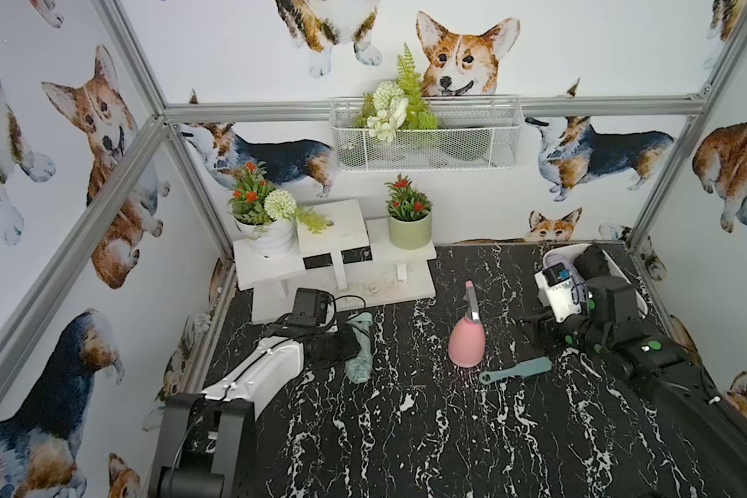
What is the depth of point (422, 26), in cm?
84.4
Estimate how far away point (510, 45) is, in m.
0.87
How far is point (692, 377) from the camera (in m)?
0.53
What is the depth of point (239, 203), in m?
0.91
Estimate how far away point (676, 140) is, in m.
1.04
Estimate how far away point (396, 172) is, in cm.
93.6
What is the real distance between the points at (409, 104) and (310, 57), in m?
0.25
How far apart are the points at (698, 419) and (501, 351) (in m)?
0.54
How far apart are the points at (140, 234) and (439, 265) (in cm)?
71.1
